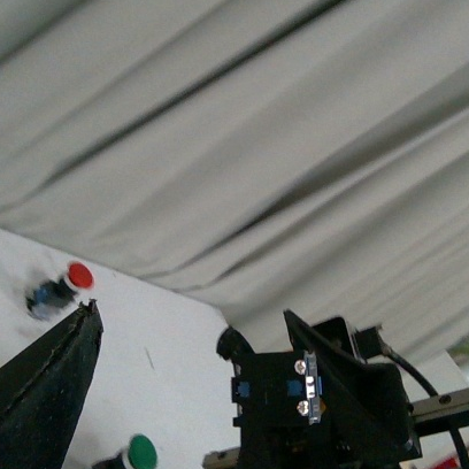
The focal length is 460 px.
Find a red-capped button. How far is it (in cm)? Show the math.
Location: (67, 286)
Edges: (30, 312), (89, 269)
Apparent span = √((89 - 30)² + (312 - 269)²) = 73 px
Physical span ≈ 8.2 cm
Depth = focal length × physical span / apparent span = 460 × 8.2 / 73 = 51.7 cm
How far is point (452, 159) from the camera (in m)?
0.846
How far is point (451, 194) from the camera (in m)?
0.990
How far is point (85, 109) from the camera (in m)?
0.469
